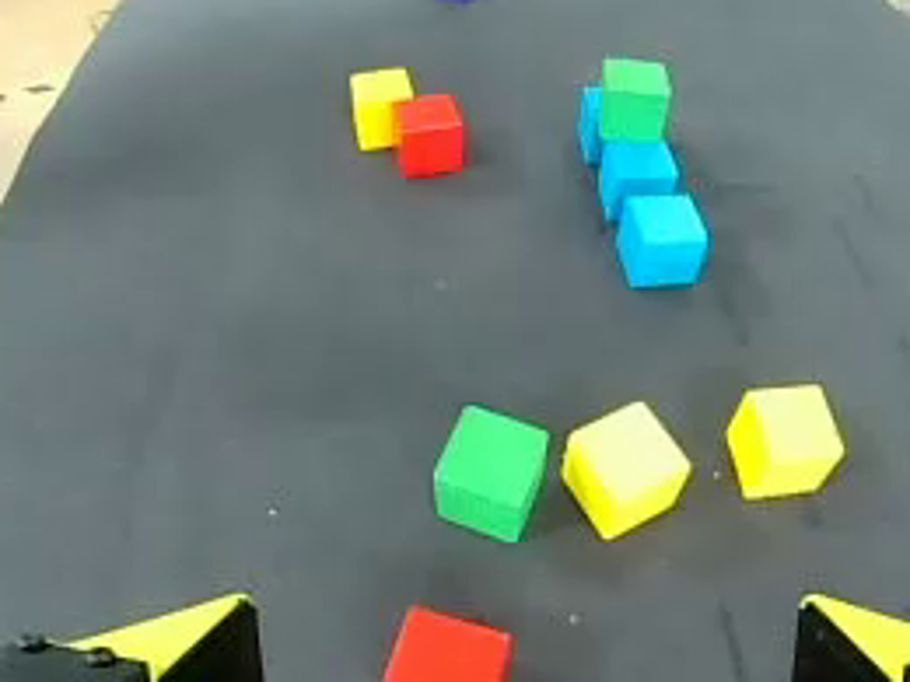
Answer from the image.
Quick one: in the image, is the yellow cube near 785,442 right of the green cube near 488,470 or left of it?
right
As seen in the frame, should the yellow cube near 785,442 be carried up or down to reach the small red cube near 449,662?
down
Is the green cube near 488,470 thinner than 7.6 centimetres across? Answer yes or no.
yes
Moving the yellow cube near 785,442 toward the small red cube near 449,662: is that a move to the left or to the right in this view?
left
Which vertical direction in the frame gets the small red cube near 449,662 over to the green cube near 488,470?
up
